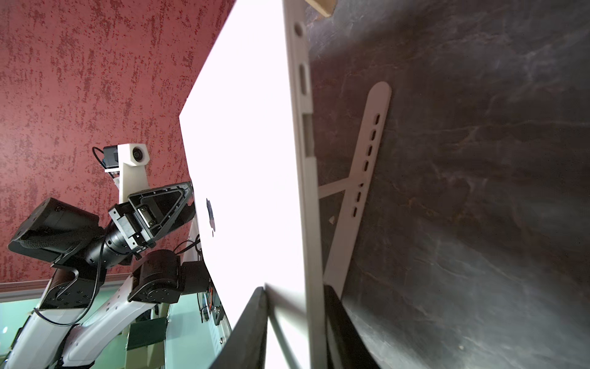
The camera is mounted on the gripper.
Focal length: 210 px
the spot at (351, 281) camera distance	196 mm
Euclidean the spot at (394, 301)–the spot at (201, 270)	416 mm
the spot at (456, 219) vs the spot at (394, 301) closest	the spot at (456, 219)
